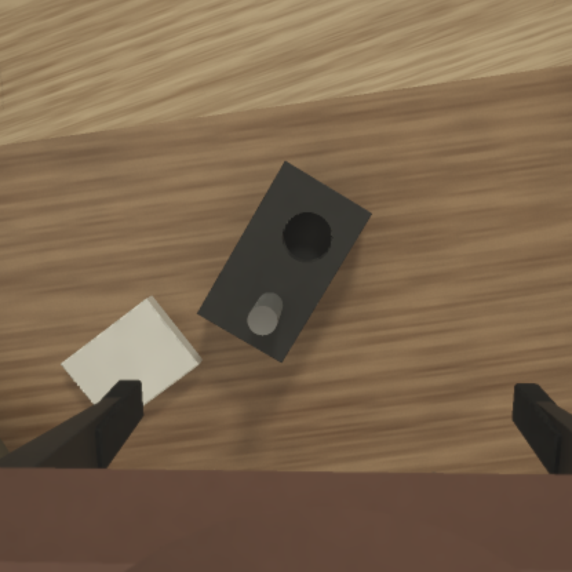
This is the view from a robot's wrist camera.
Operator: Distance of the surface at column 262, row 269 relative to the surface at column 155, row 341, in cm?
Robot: 6.6 centimetres
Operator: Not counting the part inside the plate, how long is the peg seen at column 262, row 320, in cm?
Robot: 3.5 centimetres
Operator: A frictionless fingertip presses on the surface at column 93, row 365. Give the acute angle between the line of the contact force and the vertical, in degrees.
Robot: 0 deg
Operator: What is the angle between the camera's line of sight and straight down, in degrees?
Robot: 8 deg
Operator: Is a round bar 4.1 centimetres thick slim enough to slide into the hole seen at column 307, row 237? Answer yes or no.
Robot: No
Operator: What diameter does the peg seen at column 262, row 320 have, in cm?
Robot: 1.1 centimetres
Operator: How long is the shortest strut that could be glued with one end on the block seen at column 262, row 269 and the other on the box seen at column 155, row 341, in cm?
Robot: 1.9 centimetres
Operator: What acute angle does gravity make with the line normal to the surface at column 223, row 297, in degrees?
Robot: 0 deg
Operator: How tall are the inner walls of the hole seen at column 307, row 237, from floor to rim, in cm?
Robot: 1.5 centimetres
